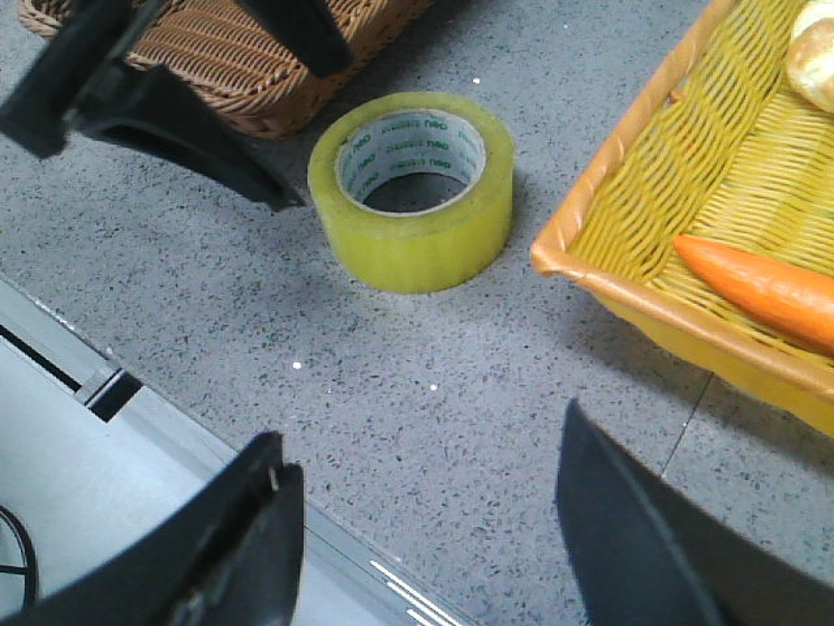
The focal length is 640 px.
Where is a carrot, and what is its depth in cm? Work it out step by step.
Location: (786, 296)
Endpoints: (747, 312), (768, 258)
Apparent span = √((768 − 747)² + (312 − 258)²) = 58 px
Physical span ≈ 2.6 cm
Depth = focal length × physical span / apparent span = 640 × 2.6 / 58 = 28.7 cm
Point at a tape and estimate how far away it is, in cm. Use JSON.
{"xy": [398, 136], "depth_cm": 37.9}
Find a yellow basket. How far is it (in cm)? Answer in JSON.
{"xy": [719, 155], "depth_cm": 35.6}
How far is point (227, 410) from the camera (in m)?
0.324
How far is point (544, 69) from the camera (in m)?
0.447
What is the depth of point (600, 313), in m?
0.332
